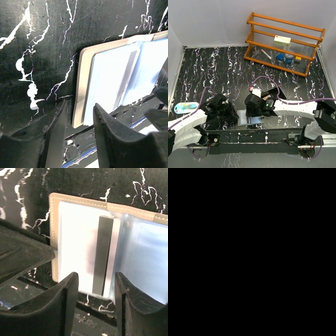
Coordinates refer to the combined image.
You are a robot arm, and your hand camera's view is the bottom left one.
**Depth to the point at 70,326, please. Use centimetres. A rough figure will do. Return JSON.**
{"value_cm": 12}

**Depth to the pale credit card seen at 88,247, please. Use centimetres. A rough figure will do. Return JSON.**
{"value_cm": 17}

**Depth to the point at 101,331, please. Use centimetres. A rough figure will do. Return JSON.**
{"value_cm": 23}

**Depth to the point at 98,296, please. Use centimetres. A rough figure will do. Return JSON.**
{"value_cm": 19}

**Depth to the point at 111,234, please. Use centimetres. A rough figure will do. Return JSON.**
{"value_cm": 16}

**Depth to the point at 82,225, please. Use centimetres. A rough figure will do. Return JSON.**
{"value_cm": 16}

